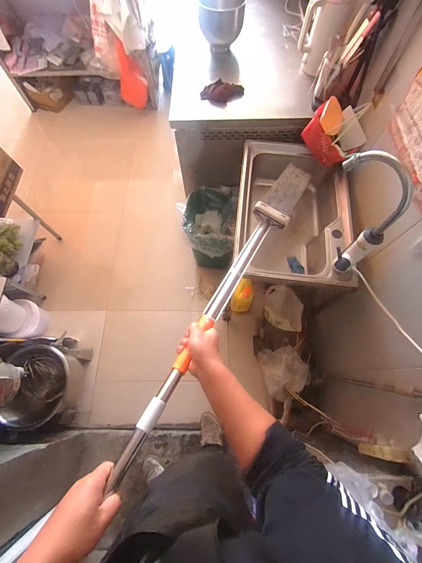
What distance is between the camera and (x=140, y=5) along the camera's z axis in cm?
169.7

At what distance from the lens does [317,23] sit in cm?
103.3

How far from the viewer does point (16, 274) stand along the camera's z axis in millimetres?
1430

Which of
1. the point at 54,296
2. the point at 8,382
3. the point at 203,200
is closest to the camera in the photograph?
the point at 8,382

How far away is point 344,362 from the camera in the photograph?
109.3cm

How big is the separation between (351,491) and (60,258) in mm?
1924

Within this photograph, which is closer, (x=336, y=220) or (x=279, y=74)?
(x=336, y=220)

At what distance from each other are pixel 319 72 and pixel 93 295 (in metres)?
1.716

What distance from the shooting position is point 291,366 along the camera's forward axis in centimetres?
124.3

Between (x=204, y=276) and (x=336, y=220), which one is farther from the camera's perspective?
(x=204, y=276)

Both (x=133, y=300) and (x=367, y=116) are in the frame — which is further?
(x=133, y=300)

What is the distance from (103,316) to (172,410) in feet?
2.353

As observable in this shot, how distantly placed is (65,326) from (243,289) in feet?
3.995

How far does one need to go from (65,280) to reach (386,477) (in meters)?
1.901

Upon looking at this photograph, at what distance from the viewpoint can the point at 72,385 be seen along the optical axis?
1385mm

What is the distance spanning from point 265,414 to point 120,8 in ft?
8.188

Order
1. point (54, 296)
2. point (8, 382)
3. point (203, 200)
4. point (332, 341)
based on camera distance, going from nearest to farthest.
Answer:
1. point (8, 382)
2. point (332, 341)
3. point (203, 200)
4. point (54, 296)

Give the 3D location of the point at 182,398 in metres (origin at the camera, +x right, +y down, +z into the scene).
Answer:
(-0.160, 0.664, 1.401)

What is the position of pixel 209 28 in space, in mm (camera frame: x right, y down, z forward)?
(-7, -1216, 1184)

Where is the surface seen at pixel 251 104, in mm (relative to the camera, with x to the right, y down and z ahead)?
(183, -799, 1109)

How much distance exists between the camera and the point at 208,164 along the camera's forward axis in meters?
1.299

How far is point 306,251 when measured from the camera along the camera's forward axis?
1102 millimetres

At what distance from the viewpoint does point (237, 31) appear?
1.165 meters
